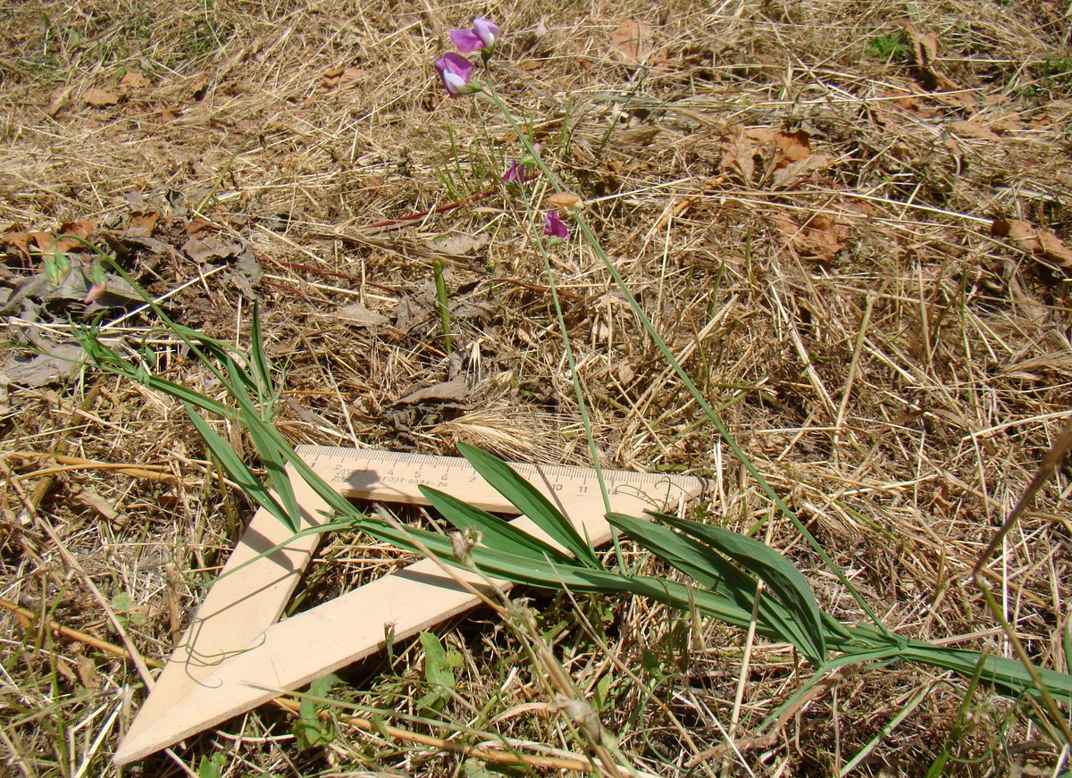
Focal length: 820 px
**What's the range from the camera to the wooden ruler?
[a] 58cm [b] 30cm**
b

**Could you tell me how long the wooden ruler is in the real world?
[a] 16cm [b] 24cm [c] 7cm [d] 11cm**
b

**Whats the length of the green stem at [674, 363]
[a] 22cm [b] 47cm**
a

